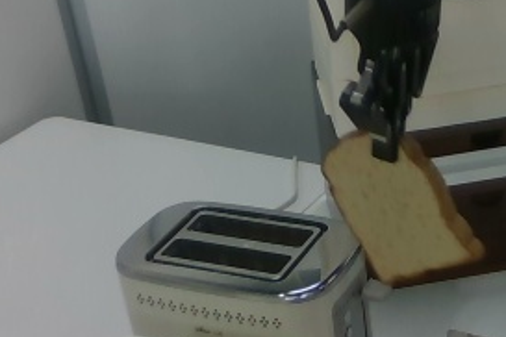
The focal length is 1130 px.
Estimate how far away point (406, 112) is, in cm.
94.1
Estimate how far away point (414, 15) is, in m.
0.837
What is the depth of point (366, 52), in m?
0.862
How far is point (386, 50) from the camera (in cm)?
86.5
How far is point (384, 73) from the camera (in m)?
0.872
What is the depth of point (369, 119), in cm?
87.9
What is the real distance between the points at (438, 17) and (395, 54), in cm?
4.4
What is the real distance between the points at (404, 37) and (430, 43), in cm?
9.3
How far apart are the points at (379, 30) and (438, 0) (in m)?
0.051
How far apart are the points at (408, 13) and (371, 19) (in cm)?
2.8
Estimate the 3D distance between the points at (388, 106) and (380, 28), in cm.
8.3
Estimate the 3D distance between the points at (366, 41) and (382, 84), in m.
0.039
